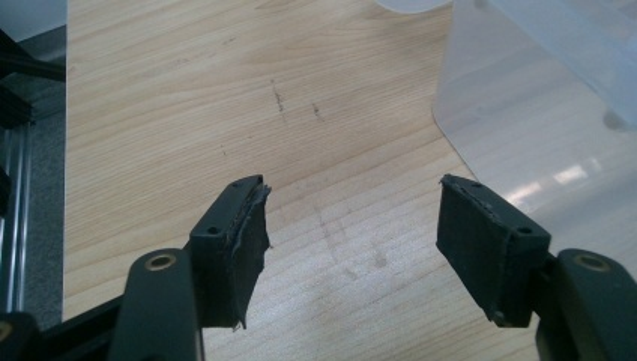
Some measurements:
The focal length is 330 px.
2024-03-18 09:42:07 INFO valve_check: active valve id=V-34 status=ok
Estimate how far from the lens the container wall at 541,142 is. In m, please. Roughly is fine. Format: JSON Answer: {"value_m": 0.12}
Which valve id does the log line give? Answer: The log line gives the valve id V-34.
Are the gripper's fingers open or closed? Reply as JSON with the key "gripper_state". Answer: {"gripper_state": "open"}
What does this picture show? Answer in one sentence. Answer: It shows a close view from a robot gripper looking down at a wooden-looking table with a clear plastic container on it.
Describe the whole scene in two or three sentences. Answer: Two black gripper fingers reach in from the lower left and lower right over a light wood-grain tabletop with a few dark scuff marks. A translucent plastic container sits on the right, and part of a round, whitish object shows at the top edge. Past the left edge of the table there is a grey floor and some metal framing.
